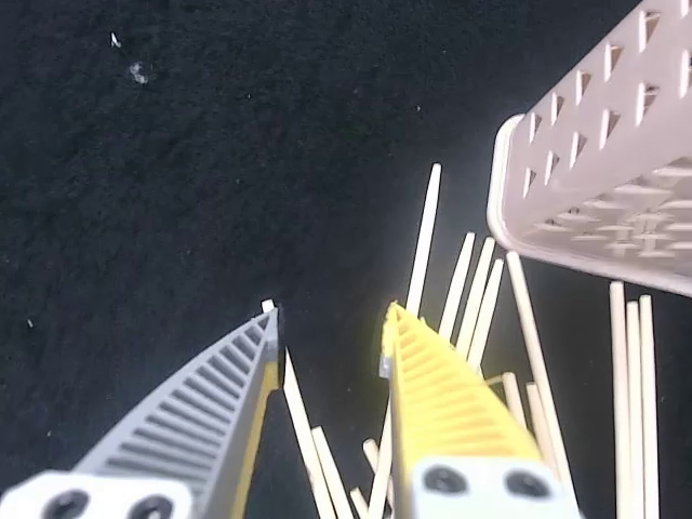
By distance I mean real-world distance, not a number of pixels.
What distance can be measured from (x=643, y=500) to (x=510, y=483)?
0.604 ft

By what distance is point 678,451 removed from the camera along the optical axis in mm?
218

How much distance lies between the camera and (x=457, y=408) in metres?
0.096

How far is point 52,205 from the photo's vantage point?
21.1 centimetres

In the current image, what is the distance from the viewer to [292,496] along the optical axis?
192 mm

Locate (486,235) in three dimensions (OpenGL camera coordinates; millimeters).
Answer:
(72, 8, -232)

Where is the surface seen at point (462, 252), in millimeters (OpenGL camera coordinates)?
(60, -1, -228)

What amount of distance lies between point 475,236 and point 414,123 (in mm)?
63

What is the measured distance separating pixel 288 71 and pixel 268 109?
23 mm

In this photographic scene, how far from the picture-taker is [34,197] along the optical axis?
211mm

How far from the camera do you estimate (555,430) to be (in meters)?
0.212

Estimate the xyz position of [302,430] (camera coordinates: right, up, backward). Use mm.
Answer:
(-12, -72, -197)

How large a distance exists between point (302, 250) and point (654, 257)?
150mm

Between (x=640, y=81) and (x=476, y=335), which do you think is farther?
(x=476, y=335)

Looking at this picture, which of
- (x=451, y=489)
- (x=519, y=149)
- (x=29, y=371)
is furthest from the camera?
(x=519, y=149)

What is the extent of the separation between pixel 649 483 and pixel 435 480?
0.626 ft

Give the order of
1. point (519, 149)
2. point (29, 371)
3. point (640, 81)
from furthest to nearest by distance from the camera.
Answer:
point (519, 149)
point (29, 371)
point (640, 81)

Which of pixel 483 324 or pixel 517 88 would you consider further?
pixel 517 88

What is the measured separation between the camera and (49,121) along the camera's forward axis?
221 mm

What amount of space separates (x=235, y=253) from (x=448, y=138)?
118 millimetres

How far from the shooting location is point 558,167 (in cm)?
18.8

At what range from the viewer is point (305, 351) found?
0.208 meters

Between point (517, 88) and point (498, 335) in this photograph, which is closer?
point (498, 335)
